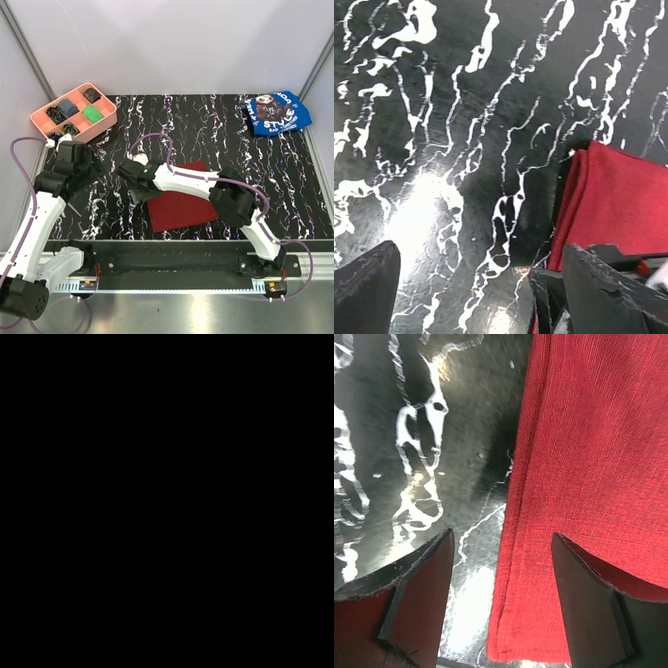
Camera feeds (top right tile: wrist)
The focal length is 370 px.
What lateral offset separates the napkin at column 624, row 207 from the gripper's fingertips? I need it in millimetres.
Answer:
Right: 137 millimetres
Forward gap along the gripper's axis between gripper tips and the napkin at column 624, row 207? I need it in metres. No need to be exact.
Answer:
0.16 metres
